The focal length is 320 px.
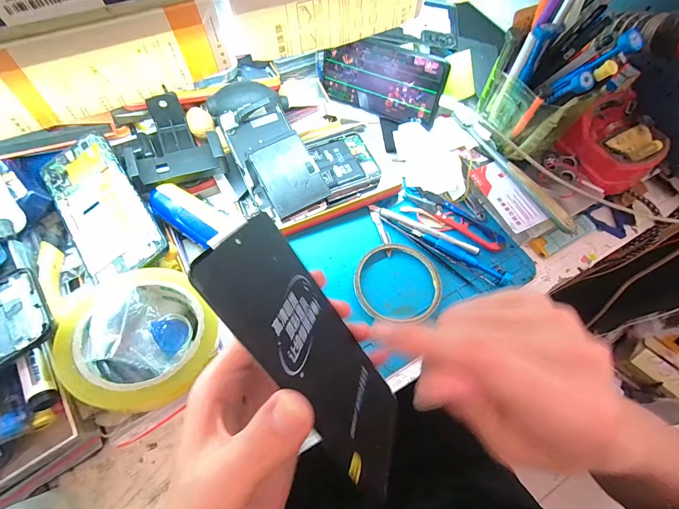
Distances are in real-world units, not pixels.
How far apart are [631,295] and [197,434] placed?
36.11 inches

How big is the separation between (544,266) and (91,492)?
44.9cm

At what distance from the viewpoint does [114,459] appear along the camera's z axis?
9.75 inches

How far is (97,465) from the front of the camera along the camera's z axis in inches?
9.65

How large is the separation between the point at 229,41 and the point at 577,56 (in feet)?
0.964

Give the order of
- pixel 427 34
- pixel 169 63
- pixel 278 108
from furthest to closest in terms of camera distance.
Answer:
pixel 427 34 > pixel 278 108 > pixel 169 63

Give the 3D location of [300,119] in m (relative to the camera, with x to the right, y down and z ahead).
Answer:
(-0.047, -0.165, 0.386)

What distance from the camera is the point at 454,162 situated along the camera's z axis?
14.36 inches

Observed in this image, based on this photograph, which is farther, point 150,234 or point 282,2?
point 150,234

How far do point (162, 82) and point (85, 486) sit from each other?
30.1 centimetres

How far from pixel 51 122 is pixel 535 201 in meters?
0.409

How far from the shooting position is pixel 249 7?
21.1cm

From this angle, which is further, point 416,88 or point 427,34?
point 427,34

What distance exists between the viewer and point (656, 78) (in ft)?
1.143

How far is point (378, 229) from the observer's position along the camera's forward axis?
34.4 cm

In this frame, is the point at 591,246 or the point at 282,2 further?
the point at 591,246

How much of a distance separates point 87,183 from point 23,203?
1.94 inches

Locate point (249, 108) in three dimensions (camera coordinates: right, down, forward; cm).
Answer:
(-9.7, -15.7, 34.4)

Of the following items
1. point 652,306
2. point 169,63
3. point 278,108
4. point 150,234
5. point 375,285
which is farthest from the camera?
point 652,306

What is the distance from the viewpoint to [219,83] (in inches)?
14.46

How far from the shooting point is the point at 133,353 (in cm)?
24.0

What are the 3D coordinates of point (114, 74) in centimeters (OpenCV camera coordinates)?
(-14.0, -11.2, 19.8)

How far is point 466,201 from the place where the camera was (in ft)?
1.195
